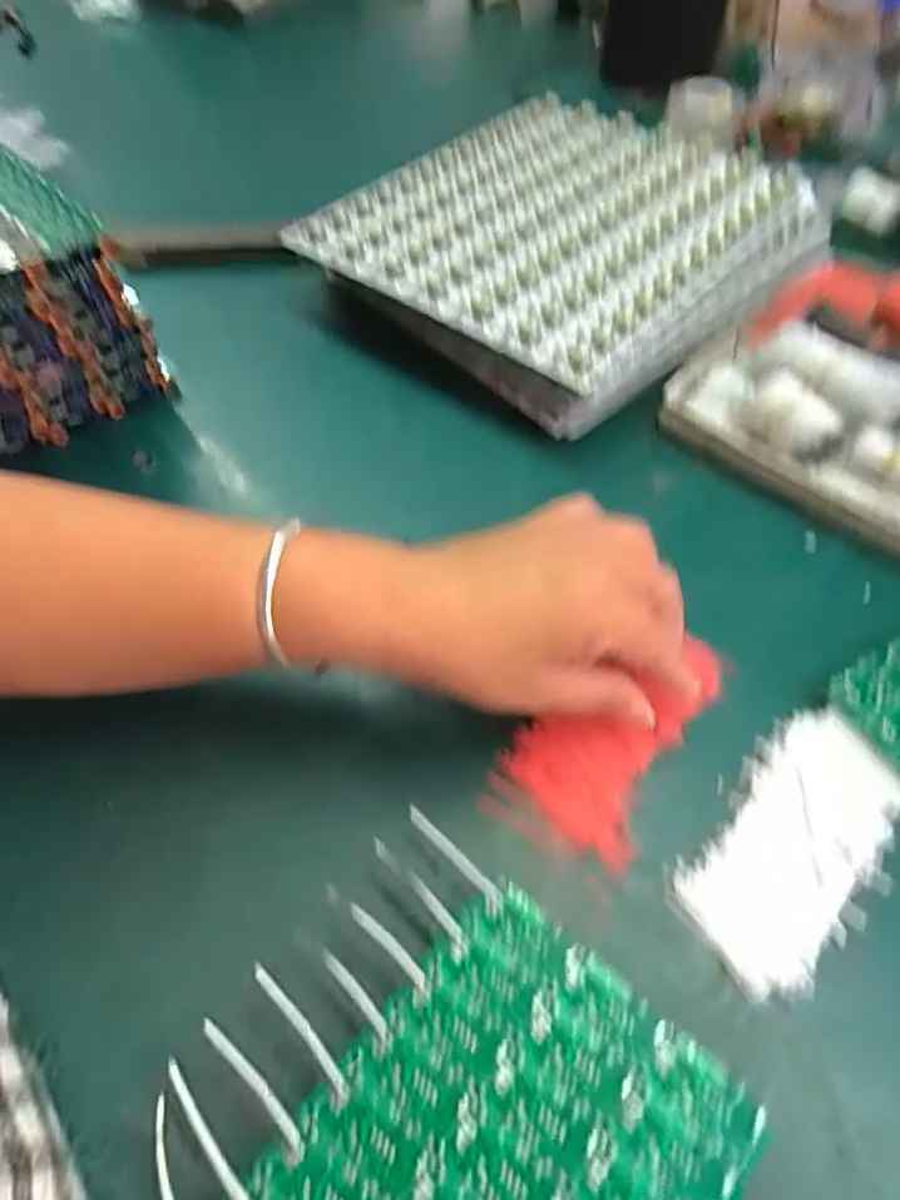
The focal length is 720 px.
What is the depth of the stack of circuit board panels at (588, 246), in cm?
49.7
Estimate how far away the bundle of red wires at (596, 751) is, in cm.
30.8
